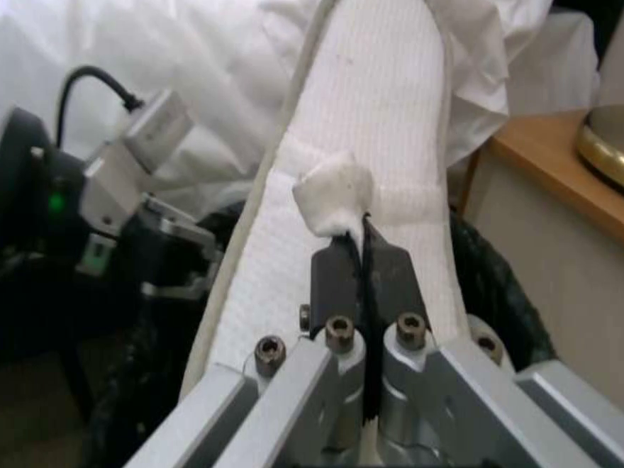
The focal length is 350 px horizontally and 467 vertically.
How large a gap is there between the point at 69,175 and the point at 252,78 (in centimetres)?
24.4

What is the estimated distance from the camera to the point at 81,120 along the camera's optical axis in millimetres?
384

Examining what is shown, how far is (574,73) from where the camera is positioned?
26.69 inches

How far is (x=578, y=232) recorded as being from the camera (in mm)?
354

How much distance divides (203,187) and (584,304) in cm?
45.1

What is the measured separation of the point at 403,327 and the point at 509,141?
0.430 meters

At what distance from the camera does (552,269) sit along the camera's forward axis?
392 millimetres

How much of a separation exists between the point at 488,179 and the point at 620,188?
0.466 feet

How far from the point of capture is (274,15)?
0.409 metres

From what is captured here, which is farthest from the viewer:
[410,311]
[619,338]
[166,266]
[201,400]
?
[619,338]

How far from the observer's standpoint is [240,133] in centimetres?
42.7

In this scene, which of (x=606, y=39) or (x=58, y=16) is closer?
(x=58, y=16)

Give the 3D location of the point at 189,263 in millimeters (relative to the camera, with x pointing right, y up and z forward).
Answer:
(-90, -16, 257)

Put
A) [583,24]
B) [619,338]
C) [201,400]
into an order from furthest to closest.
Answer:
1. [583,24]
2. [619,338]
3. [201,400]

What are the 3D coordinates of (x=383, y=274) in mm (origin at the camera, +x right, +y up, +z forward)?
(23, -10, 110)

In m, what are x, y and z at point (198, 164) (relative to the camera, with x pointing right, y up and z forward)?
(-0.141, 0.064, 0.435)

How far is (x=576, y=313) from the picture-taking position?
36.9cm

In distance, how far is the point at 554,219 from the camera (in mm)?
379

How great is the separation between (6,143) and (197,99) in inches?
9.38

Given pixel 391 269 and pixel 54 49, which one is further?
pixel 54 49

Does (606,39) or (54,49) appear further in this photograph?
(606,39)

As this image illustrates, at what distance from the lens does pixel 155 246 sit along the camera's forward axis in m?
0.235

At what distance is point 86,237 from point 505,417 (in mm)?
245
